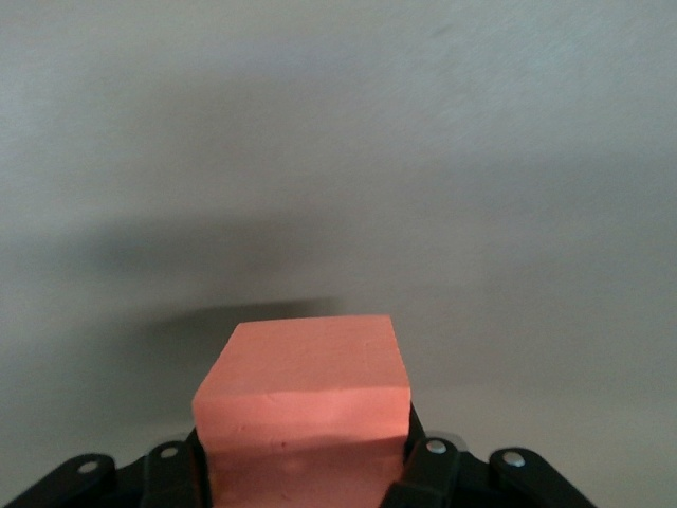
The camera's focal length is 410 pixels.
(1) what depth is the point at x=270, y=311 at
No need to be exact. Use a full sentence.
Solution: The point at x=270, y=311 lies at roughly 0.24 metres from the camera.
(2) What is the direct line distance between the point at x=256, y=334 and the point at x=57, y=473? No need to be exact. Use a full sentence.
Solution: In the real scene, the point at x=256, y=334 and the point at x=57, y=473 are separated by 0.07 metres, point to point.
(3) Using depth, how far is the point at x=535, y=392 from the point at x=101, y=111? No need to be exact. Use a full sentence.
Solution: The distance from the point at x=535, y=392 to the point at x=101, y=111 is 0.30 metres.
